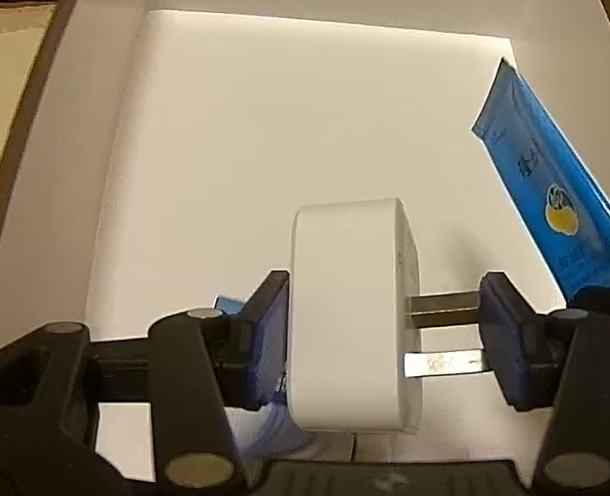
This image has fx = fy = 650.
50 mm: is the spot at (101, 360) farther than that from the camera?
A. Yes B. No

A

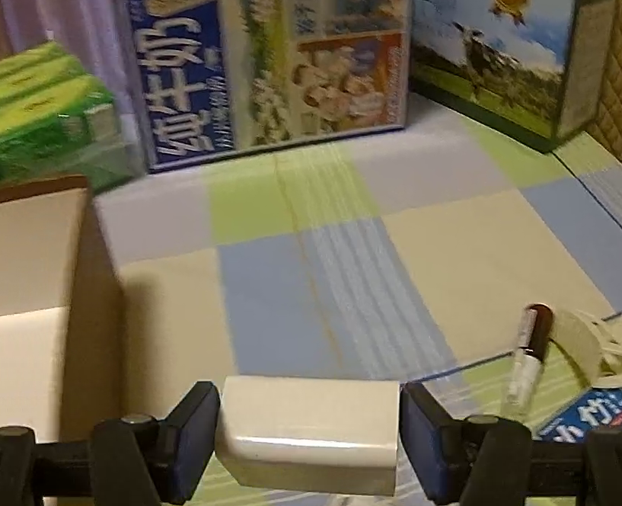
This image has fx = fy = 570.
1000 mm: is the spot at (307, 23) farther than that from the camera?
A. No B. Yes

A

